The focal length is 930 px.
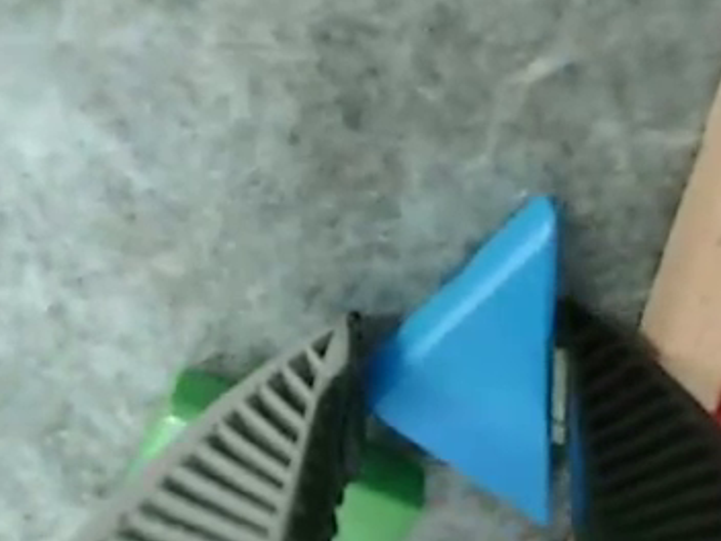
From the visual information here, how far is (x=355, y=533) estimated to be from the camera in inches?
4.65

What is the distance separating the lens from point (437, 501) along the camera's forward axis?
124mm

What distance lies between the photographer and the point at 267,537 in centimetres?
8.8

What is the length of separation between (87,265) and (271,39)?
0.124 feet

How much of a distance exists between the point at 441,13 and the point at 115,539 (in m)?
0.06

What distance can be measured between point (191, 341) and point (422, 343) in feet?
0.10

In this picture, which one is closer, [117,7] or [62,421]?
[117,7]

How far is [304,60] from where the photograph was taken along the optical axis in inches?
3.56

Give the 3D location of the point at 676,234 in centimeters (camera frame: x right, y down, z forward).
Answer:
(3.4, -0.4, 9.7)

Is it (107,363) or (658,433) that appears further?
(107,363)

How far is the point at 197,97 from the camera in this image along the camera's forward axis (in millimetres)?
95

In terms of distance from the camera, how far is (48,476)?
13.3 cm

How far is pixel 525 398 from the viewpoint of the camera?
104 mm

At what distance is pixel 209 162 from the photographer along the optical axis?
0.329 ft

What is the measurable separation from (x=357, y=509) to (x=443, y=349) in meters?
0.03

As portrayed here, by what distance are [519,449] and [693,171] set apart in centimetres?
3.8

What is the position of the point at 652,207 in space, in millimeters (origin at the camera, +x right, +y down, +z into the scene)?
(31, -7, 96)

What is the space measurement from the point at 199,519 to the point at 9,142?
0.04 metres

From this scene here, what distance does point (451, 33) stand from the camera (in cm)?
8.6

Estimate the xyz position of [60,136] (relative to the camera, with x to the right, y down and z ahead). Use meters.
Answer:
(-0.031, -0.014, 0.100)
